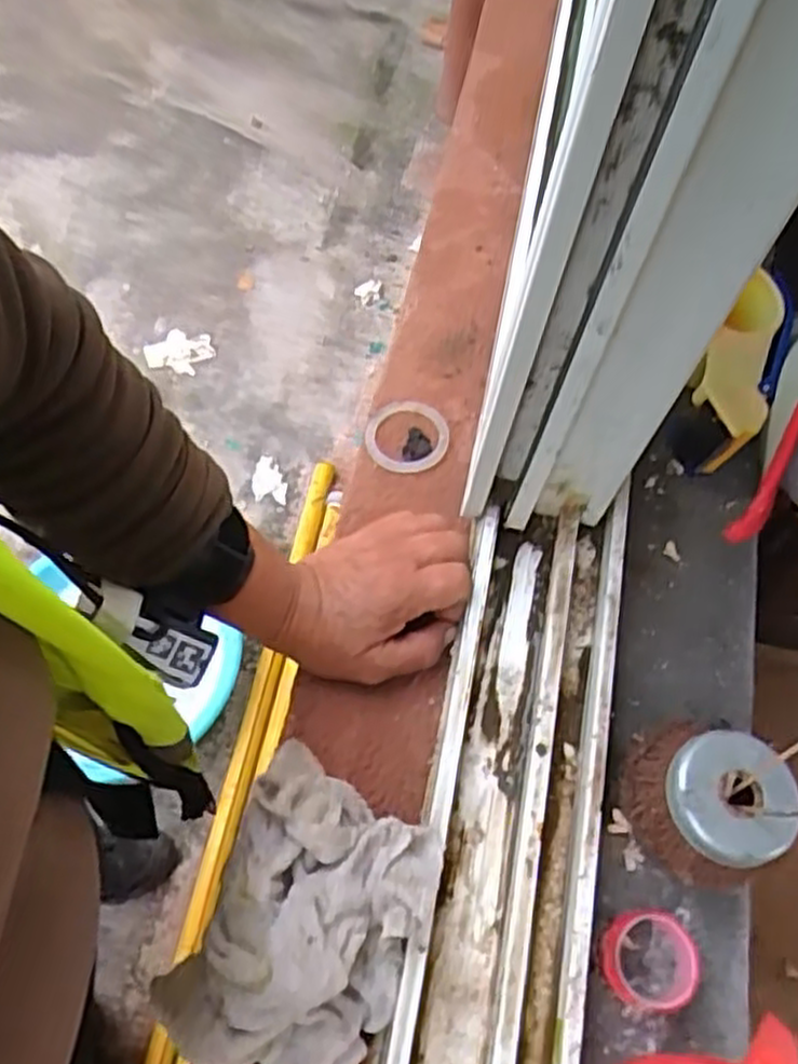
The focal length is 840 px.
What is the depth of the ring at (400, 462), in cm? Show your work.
Endpoints: (363, 437), (449, 437)
True size: about 5.9 cm
Size in the image = 449 - 363 = 86 px
Distance from the camera = focal length * true size / size in the image = 840 * 5.9 / 86 = 57.6 cm
